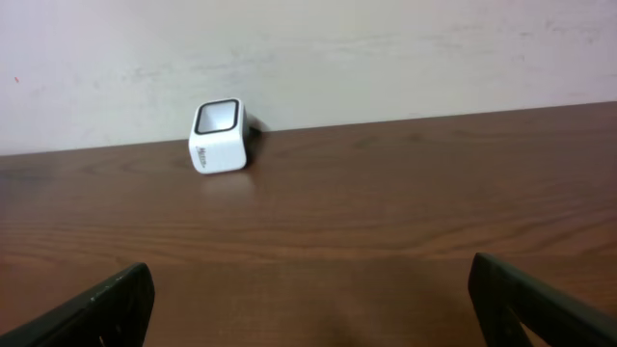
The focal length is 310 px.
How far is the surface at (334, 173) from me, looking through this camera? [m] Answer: I'd estimate 0.471m.
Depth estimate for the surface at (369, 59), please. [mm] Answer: 545mm or so.
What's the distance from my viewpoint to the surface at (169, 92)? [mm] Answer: Somewhere near 618mm.
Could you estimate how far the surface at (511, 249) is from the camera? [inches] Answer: Approximately 11.9in.
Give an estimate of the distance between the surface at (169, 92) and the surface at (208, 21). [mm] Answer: Straight line: 164mm.
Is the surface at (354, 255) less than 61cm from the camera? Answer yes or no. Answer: Yes.
